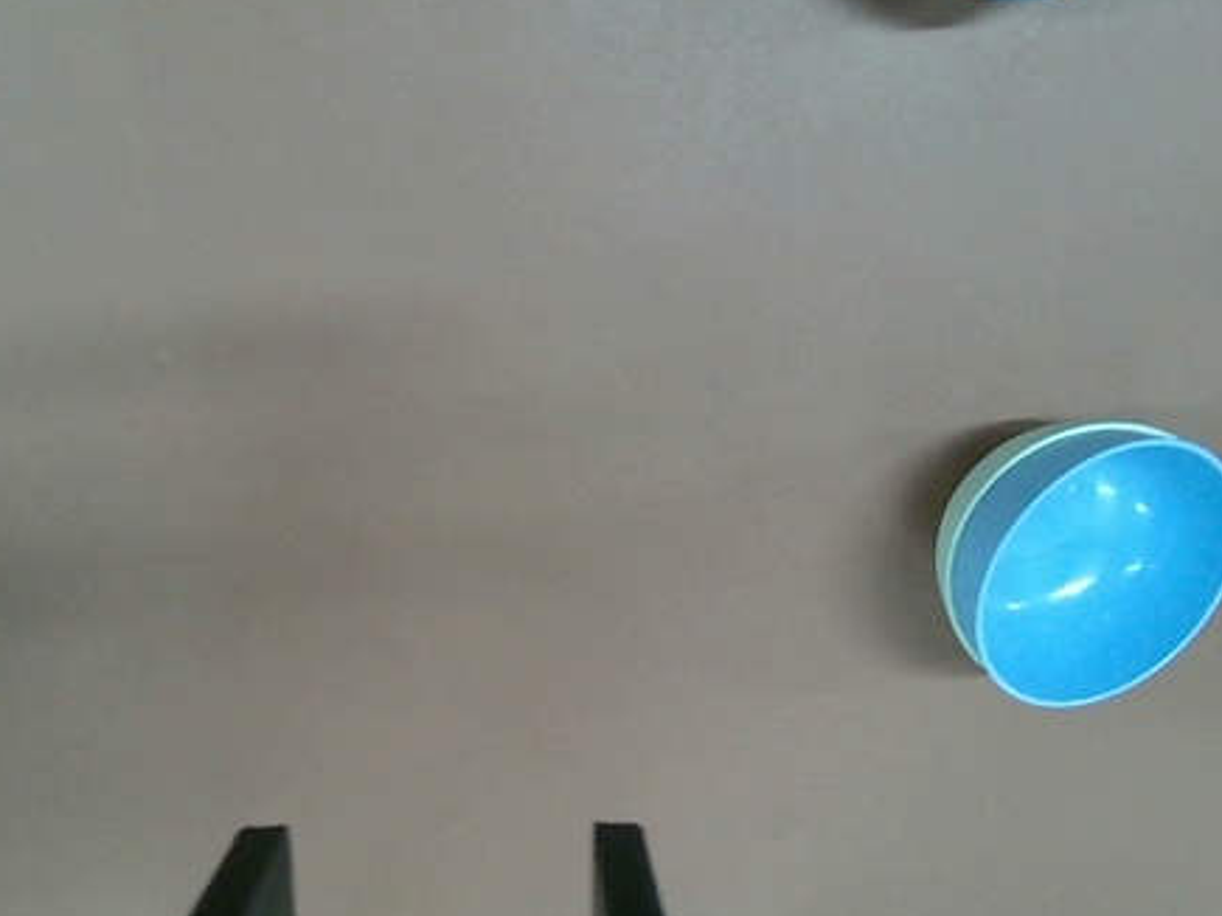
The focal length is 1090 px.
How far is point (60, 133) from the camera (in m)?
0.470
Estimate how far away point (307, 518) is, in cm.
52.6
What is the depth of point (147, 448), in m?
0.513
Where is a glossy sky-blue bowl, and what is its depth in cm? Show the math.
Location: (1094, 549)
Opposite edges: (1003, 451), (1179, 652)
Apparent size = sqrt((1179 - 1003)**2 + (652 - 451)**2) = 267 px
Actual size ~ 12.2 cm
Depth = focal length * actual size / apparent size = 1090 * 12.2 / 267 = 49.8 cm
